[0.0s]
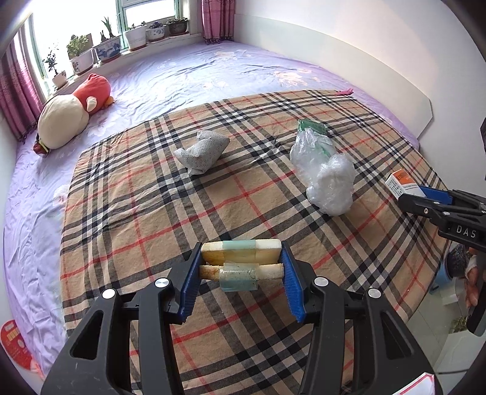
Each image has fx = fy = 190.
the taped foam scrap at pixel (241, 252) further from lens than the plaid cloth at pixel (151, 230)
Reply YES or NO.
NO
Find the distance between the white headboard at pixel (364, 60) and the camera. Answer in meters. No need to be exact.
Estimated at 0.73 metres.
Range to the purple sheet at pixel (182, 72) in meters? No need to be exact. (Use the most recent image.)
Roughly 0.93 metres.
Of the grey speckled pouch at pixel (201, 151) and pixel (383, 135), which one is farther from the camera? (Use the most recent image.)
Pixel (383, 135), it's more distant.
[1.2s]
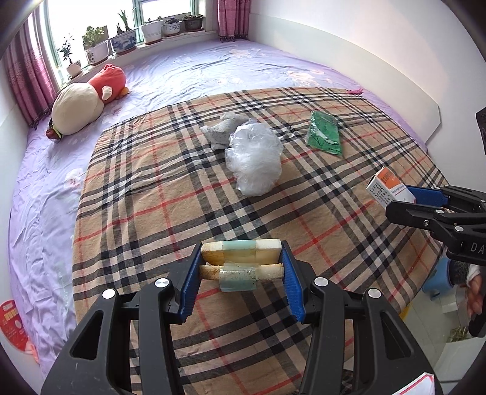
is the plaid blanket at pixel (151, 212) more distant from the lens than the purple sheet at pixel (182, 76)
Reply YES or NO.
NO
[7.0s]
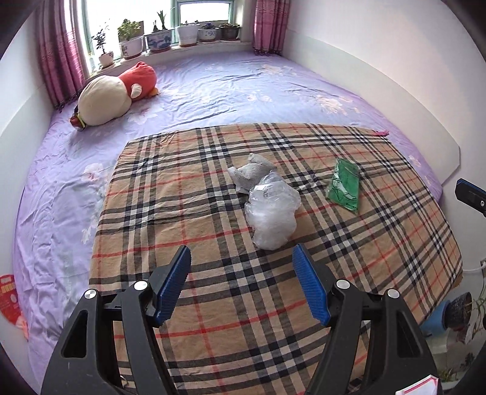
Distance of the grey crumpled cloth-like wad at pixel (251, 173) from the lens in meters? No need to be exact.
0.20 metres, roughly.
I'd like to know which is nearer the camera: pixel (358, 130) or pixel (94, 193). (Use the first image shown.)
The closer one is pixel (94, 193).
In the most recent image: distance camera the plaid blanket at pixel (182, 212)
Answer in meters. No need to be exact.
About 0.19 metres.
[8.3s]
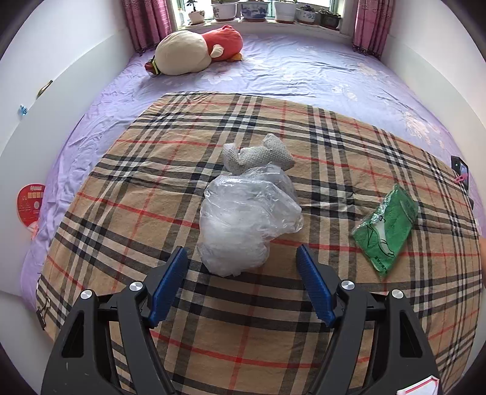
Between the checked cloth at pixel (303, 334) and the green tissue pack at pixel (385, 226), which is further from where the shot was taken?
The green tissue pack.
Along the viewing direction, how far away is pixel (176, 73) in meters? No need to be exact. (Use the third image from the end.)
It's roughly 0.90 metres from the lens.
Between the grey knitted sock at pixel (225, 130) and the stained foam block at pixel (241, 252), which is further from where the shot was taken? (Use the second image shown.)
The grey knitted sock is further away.
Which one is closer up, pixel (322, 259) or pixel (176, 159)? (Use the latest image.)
Pixel (322, 259) is nearer.
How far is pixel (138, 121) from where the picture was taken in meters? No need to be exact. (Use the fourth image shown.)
Maybe 0.22 metres.
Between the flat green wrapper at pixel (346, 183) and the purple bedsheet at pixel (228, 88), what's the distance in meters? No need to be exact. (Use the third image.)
Roughly 0.97 metres.
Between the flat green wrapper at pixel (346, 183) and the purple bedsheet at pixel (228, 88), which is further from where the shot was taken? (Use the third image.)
The purple bedsheet is the more distant one.
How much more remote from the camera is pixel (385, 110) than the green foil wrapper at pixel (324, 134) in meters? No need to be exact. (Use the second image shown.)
Roughly 0.57 metres.
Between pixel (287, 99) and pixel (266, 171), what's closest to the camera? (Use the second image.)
Pixel (266, 171) is in front.
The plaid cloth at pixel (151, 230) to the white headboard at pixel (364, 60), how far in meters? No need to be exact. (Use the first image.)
Looks like 1.36 metres.
